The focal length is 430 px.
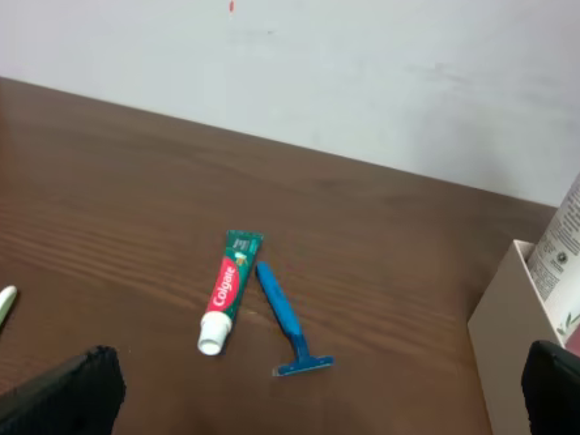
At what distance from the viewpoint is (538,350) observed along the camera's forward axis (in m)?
0.086

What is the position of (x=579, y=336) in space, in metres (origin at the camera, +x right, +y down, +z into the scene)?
(0.243, 0.100, 0.340)

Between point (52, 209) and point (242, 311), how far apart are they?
0.702 ft

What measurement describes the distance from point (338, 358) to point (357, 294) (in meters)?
0.076

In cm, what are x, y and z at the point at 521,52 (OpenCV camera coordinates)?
(28.4, -20.2, 50.0)

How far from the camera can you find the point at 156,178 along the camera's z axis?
482mm

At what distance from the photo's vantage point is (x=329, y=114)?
589 mm

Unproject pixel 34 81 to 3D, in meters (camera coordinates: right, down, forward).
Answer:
(-0.384, -0.205, 0.655)

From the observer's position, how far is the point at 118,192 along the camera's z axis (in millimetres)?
447

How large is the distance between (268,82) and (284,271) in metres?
0.309

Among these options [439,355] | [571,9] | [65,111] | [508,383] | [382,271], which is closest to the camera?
[508,383]

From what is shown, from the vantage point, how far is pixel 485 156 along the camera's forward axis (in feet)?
1.883

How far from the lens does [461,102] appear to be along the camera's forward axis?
0.544m

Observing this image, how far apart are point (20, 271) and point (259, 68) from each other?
38.0cm

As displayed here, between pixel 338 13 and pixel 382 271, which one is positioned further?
pixel 338 13

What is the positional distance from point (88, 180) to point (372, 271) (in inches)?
12.21

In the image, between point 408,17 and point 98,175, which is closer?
point 98,175

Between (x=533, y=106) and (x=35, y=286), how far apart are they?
0.578 metres

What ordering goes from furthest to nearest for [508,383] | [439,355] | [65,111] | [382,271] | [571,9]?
[65,111]
[571,9]
[382,271]
[439,355]
[508,383]

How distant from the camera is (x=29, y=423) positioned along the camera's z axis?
0.226 ft

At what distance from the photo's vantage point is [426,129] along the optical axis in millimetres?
572

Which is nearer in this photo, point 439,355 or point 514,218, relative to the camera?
point 439,355

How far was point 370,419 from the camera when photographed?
27.1 cm
